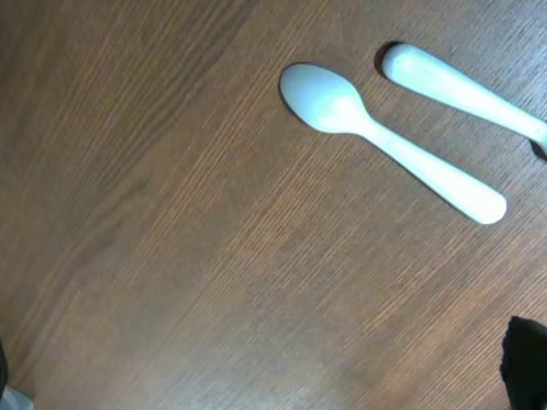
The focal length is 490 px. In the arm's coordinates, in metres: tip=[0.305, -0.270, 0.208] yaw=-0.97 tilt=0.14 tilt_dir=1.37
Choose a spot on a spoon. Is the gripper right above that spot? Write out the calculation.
Spoon: at (321, 96)
Spot straight below the gripper: (278, 112)
Offset right in the image ≈ 0.025 m
Offset up in the image ≈ 0.013 m
Image right, in the arm's axes = (cos(yaw), sin(yaw)) = (cos(-0.97), sin(-0.97)) = (0.565, -0.825)
Image up, in the arm's axes = (-sin(yaw), cos(yaw)) = (0.825, 0.565)
Move = offset right × image right + offset up × image up = 0.025 × (0.565, -0.825) + 0.013 × (0.825, 0.565) = (0.025, -0.013) m
Target = tip + move = (0.305, -0.270) + (0.025, -0.013) = (0.330, -0.283) m
Length of the move = √(0.025² + (-0.013)²) = 0.028 m
Lined up (within 0.02 m)? 0.028 ≥ 0.02, so no
